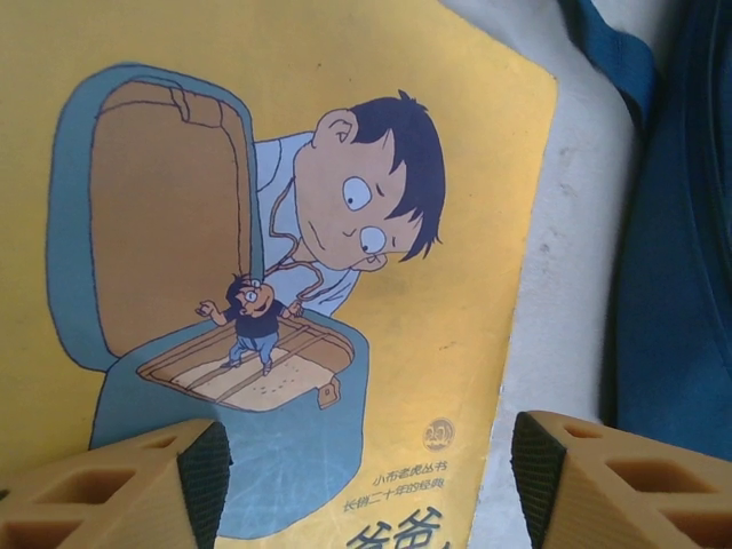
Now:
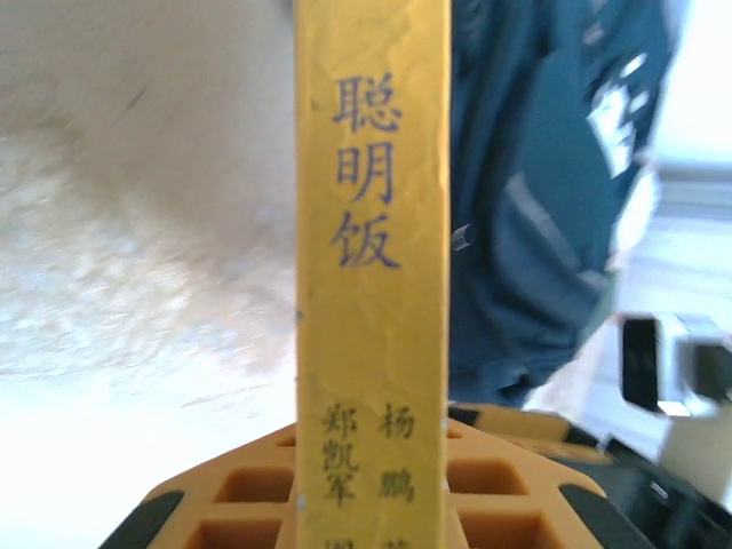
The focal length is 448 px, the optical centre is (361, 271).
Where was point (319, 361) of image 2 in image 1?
moved
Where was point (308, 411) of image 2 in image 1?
moved
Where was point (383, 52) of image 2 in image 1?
moved
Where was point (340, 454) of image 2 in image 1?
moved
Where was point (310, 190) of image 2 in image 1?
moved
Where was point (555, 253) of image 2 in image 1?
out of view
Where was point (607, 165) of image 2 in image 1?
out of view
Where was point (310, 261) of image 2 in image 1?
moved
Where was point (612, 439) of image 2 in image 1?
out of view
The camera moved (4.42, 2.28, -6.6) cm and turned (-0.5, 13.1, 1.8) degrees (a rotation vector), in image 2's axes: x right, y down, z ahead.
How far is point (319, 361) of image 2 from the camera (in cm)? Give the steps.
Match in image 1: it moved, so can't triangulate
Depth ≈ 4.9 cm
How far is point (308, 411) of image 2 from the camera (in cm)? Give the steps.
Match in image 1: it moved, so can't triangulate
Depth ≈ 4.9 cm
